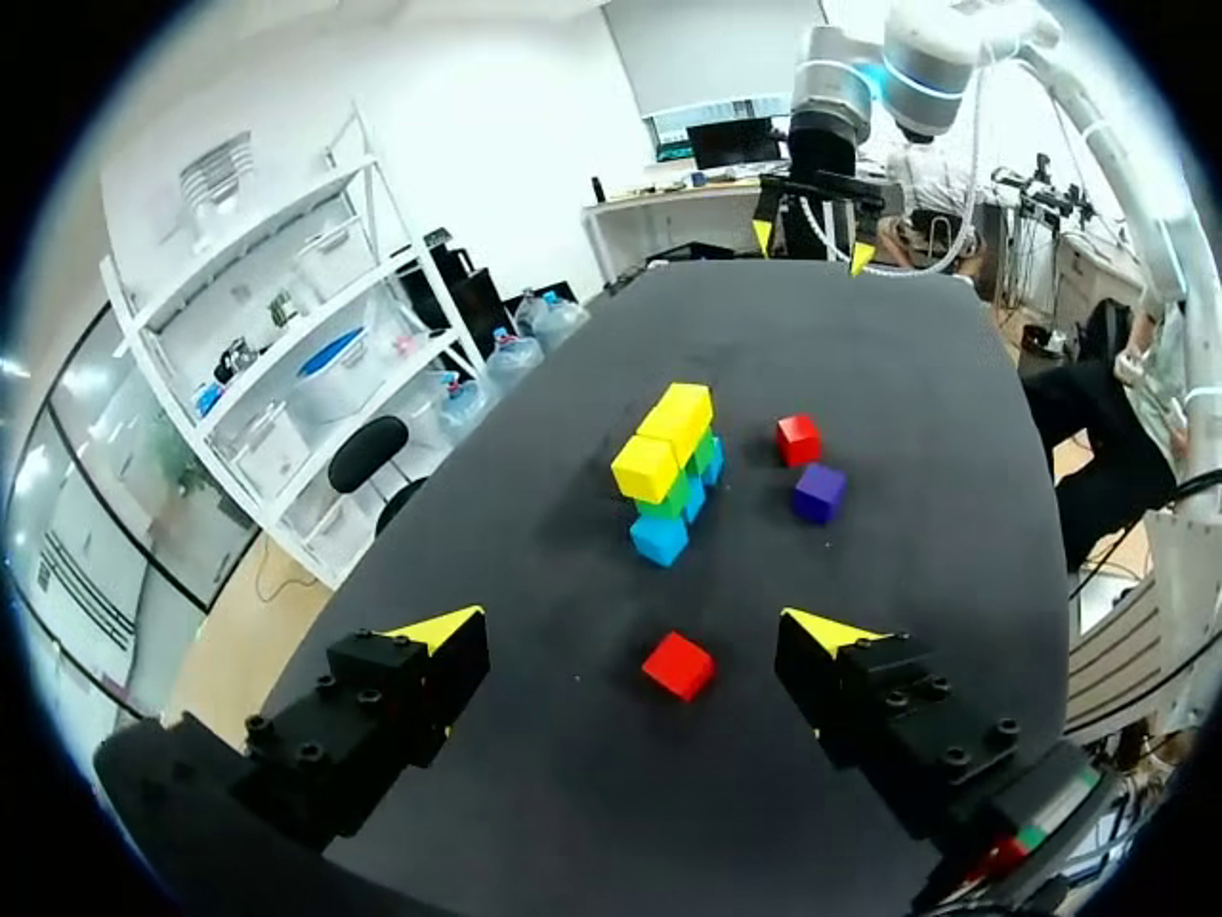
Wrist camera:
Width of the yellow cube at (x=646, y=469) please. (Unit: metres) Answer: 0.039
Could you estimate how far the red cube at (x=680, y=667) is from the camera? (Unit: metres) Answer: 0.214
